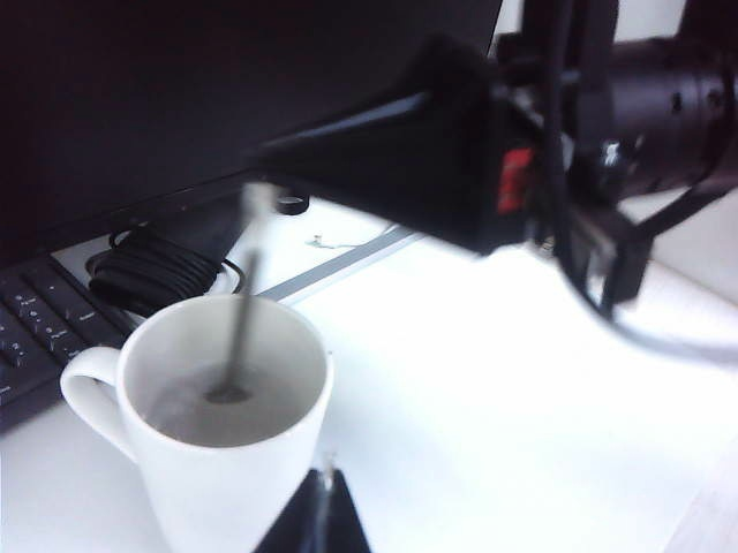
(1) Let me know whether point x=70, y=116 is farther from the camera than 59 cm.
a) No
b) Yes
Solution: a)
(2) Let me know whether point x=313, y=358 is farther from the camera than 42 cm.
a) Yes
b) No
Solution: b)
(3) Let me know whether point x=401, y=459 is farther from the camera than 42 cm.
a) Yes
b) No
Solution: b)
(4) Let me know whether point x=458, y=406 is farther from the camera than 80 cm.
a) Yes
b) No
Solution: b)
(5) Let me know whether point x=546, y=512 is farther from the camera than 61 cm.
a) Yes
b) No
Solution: b)
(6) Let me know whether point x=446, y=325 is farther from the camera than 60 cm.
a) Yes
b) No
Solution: b)
